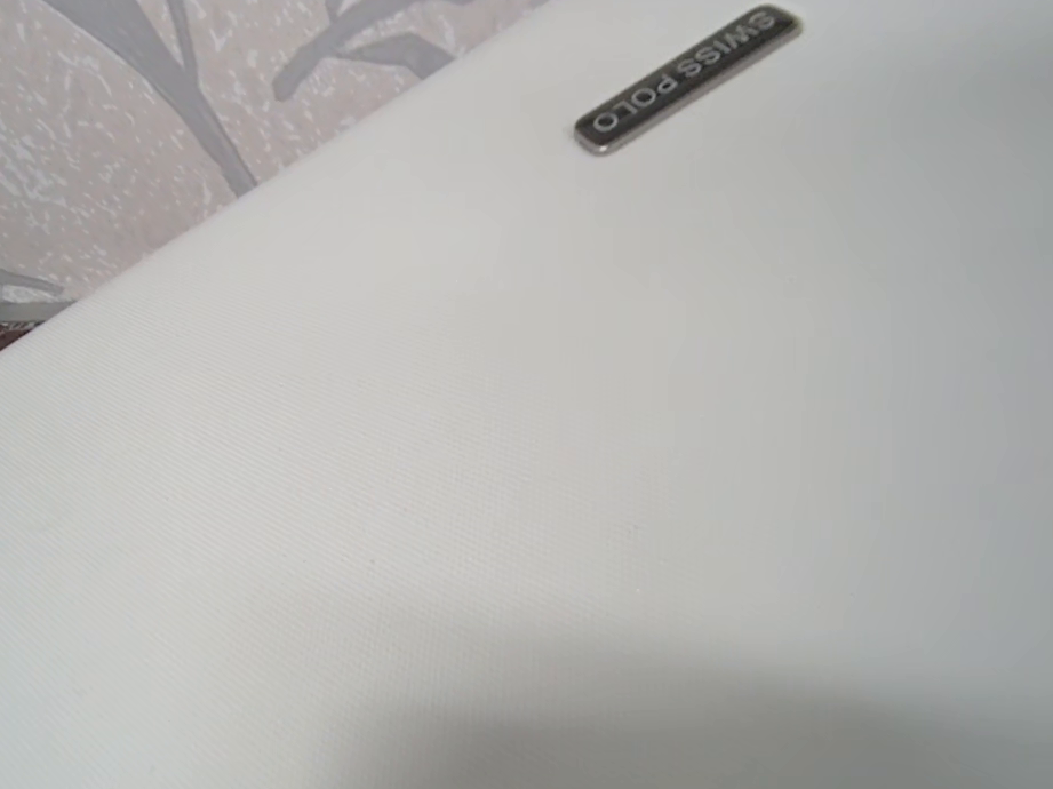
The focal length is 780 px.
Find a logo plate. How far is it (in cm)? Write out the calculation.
Pixel: (686, 81)
Edge pixels: (581, 142), (789, 13)
Size in the image = sqrt((789 - 581)^2 + (142 - 13)^2) = 245 px
Actual size: about 5.7 cm
Depth = focal length * actual size / size in the image = 780 * 5.7 / 245 = 18.1 cm
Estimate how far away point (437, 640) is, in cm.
13.3
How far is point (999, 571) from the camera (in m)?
0.11
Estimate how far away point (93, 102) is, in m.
0.50
